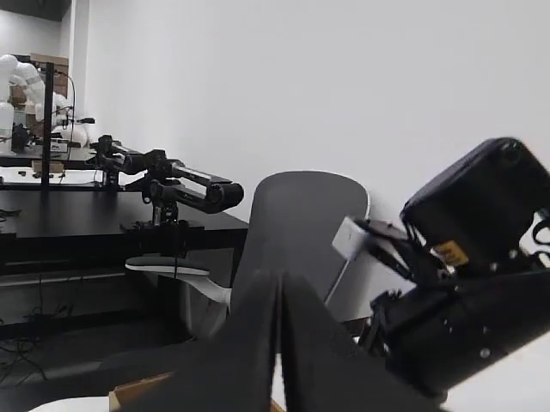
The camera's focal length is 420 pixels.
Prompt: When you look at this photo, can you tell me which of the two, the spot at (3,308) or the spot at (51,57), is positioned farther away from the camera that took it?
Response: The spot at (51,57).

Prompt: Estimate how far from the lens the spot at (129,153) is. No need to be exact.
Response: 1.9 m.

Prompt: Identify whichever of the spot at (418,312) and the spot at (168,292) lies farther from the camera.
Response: The spot at (168,292).

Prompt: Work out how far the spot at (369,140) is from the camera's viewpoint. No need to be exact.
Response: 1.1 m.

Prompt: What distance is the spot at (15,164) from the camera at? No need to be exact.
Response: 2.4 m.

